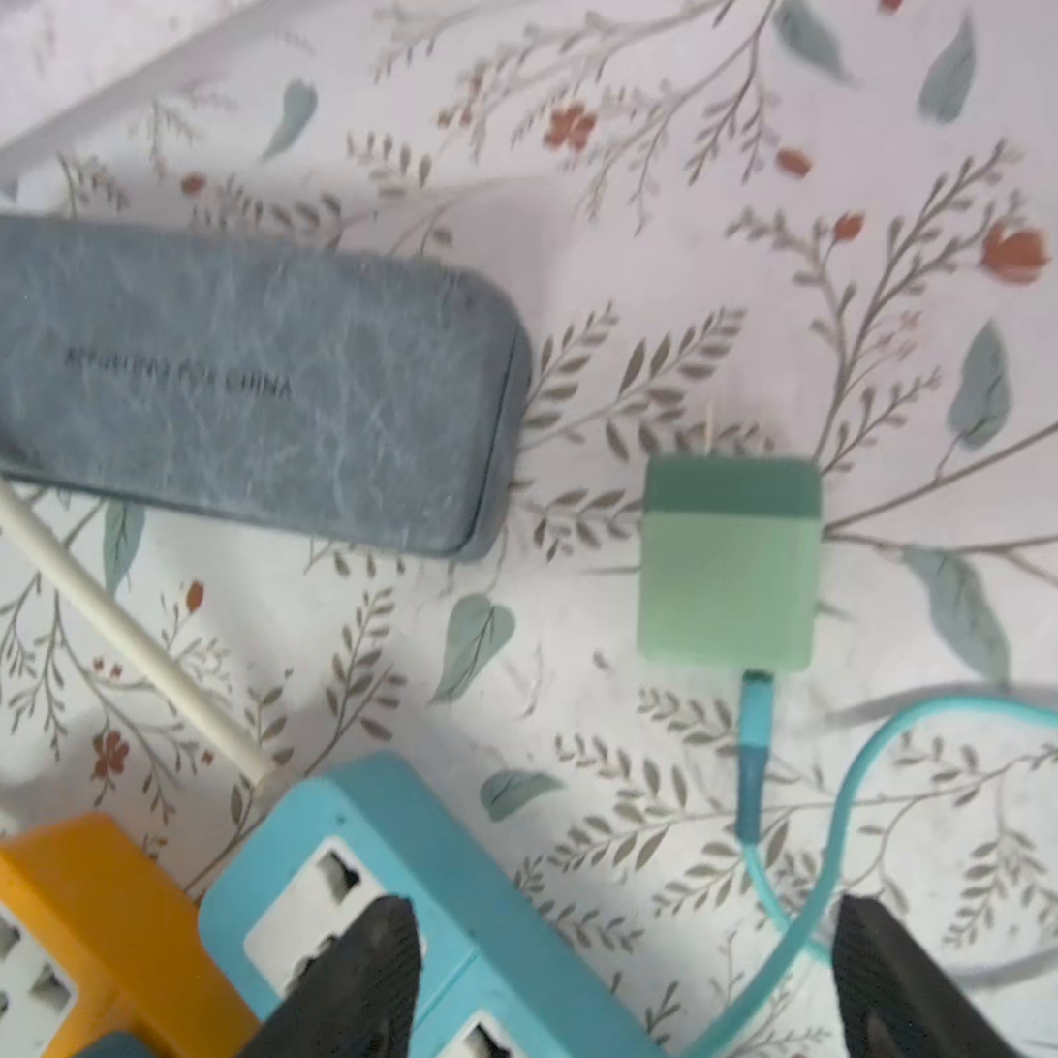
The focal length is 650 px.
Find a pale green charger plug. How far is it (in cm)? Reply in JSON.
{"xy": [733, 514], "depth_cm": 14.8}
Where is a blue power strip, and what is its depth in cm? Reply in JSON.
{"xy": [501, 971], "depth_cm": 14.6}
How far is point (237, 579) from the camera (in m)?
0.20
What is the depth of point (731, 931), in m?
0.17
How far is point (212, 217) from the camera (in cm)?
20.9
